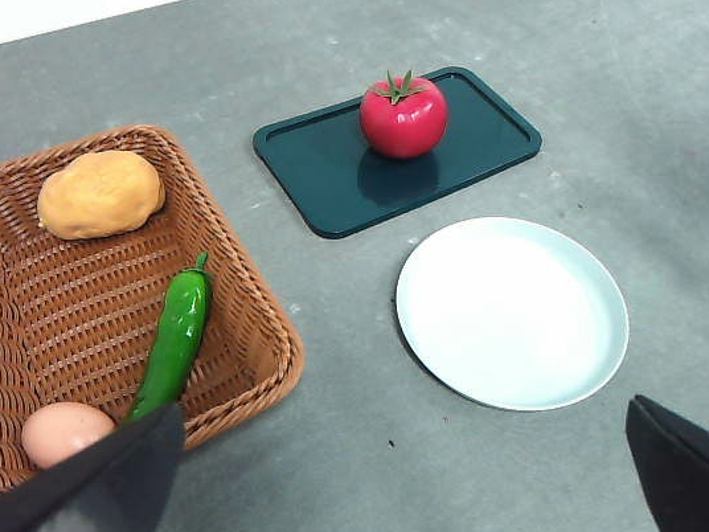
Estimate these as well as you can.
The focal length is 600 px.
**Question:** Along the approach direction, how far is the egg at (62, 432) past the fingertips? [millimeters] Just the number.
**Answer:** 201

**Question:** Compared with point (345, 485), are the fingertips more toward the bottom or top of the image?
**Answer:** top

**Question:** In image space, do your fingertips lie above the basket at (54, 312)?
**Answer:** nope

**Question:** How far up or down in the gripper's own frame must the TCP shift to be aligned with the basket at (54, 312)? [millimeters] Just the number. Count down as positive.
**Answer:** 118

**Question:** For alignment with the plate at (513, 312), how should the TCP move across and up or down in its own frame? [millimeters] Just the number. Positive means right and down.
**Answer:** 86, 133

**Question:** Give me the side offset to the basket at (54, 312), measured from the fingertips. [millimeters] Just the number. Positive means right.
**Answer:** -268

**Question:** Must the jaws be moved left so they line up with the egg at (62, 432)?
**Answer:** yep

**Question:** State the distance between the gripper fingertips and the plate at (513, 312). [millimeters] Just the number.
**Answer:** 380

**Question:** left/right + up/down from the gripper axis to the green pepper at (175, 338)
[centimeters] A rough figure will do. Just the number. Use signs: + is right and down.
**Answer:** -16, 12

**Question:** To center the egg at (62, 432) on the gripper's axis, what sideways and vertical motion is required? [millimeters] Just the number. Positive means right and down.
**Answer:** -208, 146

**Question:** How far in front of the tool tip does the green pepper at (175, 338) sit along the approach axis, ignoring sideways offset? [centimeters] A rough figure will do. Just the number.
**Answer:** 27

